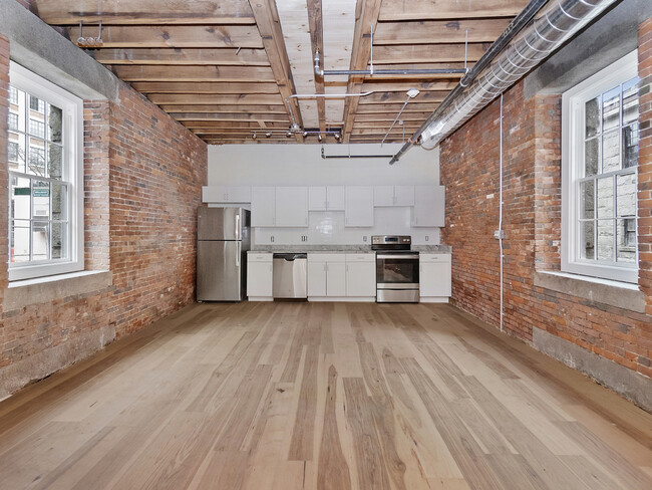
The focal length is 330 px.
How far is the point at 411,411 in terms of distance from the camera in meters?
2.15

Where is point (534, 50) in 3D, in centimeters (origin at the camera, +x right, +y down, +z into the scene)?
(149, -139, 235)

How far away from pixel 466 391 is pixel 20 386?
332 cm

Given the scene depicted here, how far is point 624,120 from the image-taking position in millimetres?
2613

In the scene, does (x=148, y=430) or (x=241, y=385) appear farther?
(x=241, y=385)

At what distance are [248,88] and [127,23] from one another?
4.57ft

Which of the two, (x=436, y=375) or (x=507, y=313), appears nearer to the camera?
(x=436, y=375)

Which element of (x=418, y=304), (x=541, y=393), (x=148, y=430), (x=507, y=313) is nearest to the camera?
(x=148, y=430)

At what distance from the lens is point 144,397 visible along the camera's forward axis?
233cm

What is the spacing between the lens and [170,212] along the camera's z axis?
4785 mm

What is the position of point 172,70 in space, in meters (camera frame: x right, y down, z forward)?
(-1.65, -1.87, 3.54)

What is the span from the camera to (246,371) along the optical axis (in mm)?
2787

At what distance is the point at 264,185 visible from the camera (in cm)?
625

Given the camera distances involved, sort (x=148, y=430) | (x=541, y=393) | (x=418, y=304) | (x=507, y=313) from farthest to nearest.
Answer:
(x=418, y=304) → (x=507, y=313) → (x=541, y=393) → (x=148, y=430)

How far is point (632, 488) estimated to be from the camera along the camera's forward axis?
150cm

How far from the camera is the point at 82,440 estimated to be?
1843 mm

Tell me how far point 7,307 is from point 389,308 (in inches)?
173

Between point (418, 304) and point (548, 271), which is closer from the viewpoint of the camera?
point (548, 271)

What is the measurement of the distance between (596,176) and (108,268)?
186 inches

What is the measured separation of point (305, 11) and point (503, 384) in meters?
3.34

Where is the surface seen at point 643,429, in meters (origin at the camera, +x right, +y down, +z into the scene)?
(1.87, 1.09, 1.94)

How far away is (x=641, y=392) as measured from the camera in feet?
7.19

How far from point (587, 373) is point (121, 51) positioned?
5.06 meters
